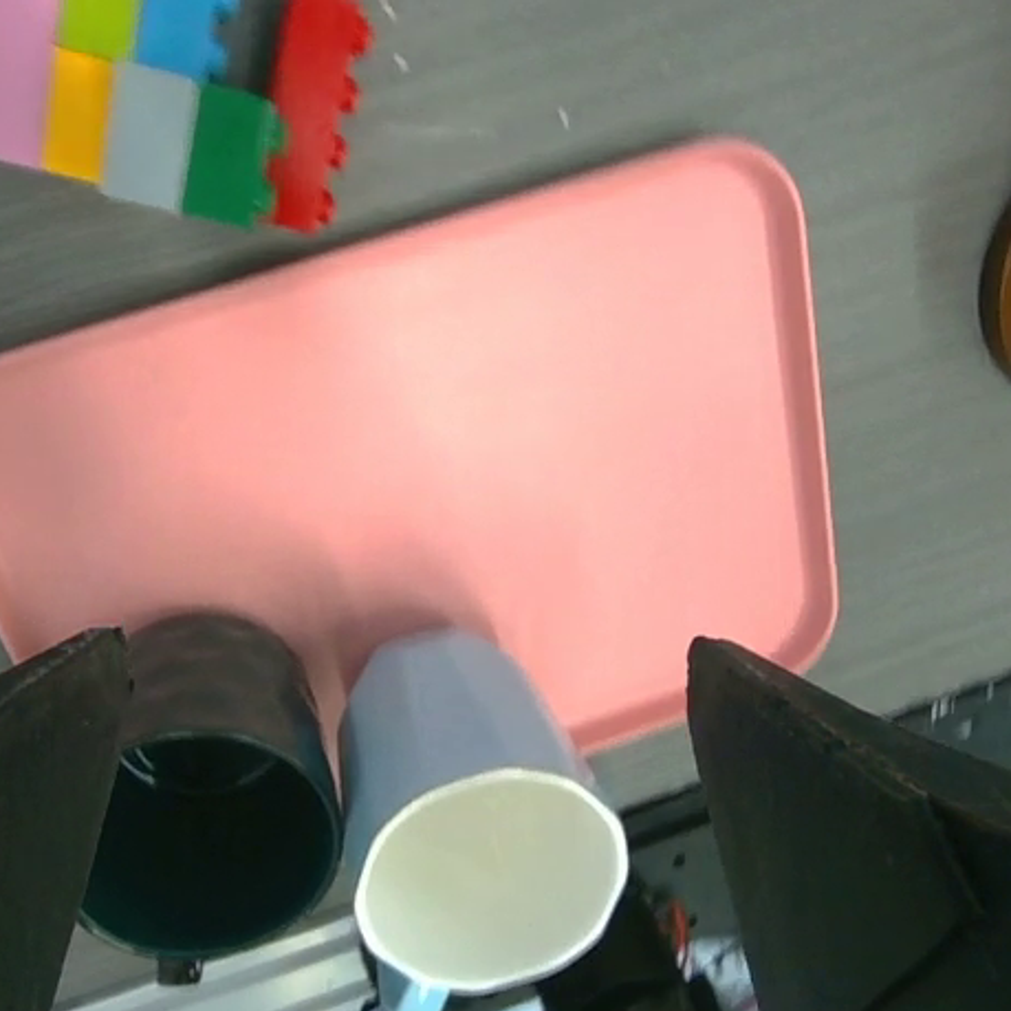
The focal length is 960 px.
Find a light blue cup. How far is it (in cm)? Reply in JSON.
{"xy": [481, 831], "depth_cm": 27.3}
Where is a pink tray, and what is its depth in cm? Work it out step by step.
Location: (470, 428)
Opposite edges: (6, 641), (816, 393)
Apparent span = √((816 − 6)² + (641 − 393)²) = 847 px
True span ≈ 31.0 cm
Depth = focal length × true span ÷ apparent span = 960 × 31.0 ÷ 847 = 35.1 cm
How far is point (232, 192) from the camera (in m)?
0.242
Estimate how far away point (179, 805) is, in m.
0.361
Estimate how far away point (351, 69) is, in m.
0.292
